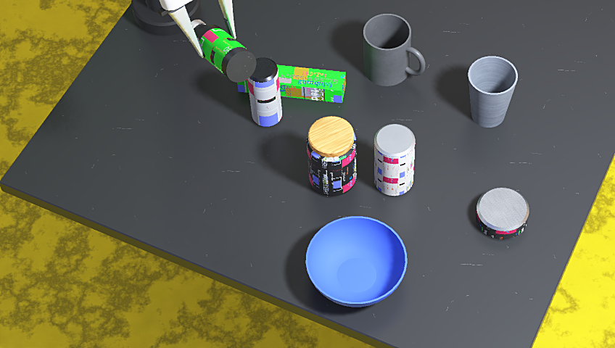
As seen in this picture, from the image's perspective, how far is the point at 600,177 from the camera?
6.951ft

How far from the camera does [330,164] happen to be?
203.6 centimetres

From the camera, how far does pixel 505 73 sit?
84.56 inches

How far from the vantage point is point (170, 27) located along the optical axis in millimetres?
2312

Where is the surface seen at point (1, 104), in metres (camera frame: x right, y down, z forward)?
(-0.769, -0.176, 3.171)

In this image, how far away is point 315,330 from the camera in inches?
109.38

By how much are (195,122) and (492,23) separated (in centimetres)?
57.8

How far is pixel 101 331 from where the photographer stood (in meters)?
2.800

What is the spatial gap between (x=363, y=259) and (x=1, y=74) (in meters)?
1.521

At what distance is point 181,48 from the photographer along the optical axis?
2.316 m

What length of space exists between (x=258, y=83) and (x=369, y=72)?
0.778 feet

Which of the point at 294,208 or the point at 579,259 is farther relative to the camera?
the point at 579,259

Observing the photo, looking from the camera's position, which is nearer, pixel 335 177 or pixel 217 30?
pixel 217 30

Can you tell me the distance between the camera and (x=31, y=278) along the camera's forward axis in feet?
9.463

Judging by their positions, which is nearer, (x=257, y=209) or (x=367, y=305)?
(x=367, y=305)

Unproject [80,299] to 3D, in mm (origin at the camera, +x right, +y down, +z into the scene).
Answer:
(-512, 283, 2848)

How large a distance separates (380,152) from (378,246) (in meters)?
0.152
